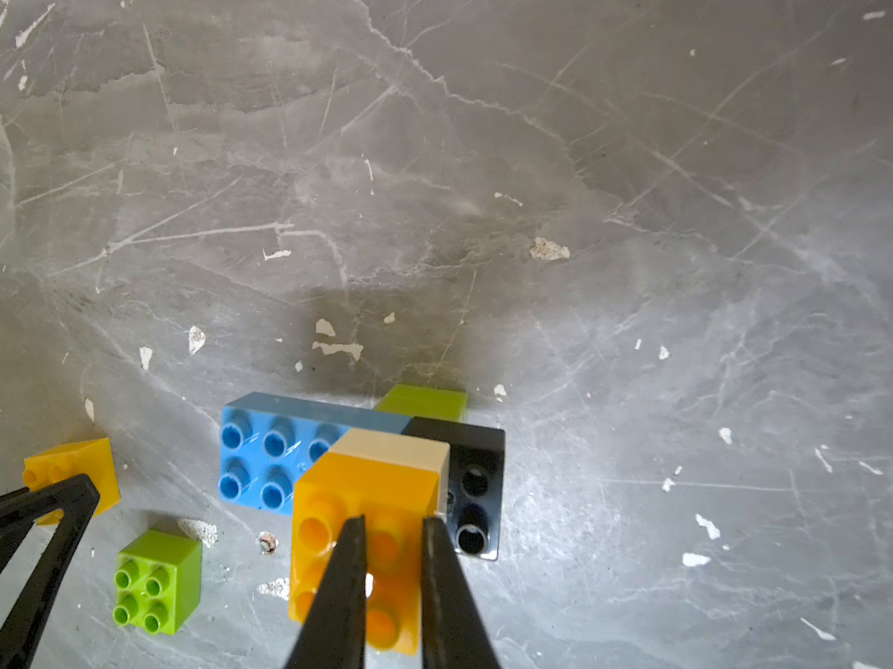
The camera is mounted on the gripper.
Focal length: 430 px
How much jaw opening does the green brick located at <159, 561> require, in cm? Just the number. Answer: 3.6
In this picture, how far from the camera is the green brick located at <159, 561>, in cm? Just the number. Answer: 18.6
